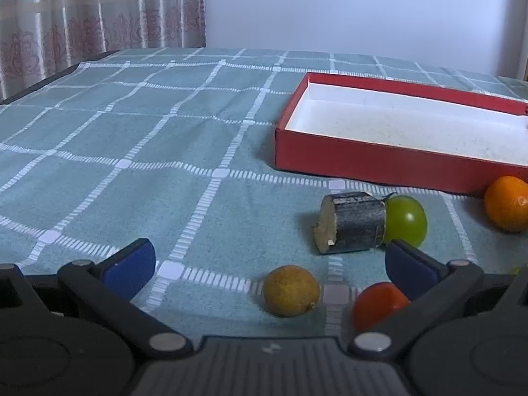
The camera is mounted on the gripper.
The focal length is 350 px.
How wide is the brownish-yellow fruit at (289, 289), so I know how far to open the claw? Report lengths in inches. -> 1.1 in
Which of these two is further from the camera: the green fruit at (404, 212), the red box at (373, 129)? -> The red box is deeper.
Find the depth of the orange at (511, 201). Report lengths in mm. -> About 200 mm.
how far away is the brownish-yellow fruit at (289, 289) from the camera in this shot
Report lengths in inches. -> Estimated at 6.1 in.
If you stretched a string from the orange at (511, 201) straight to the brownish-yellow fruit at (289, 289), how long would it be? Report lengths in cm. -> About 16.7 cm.
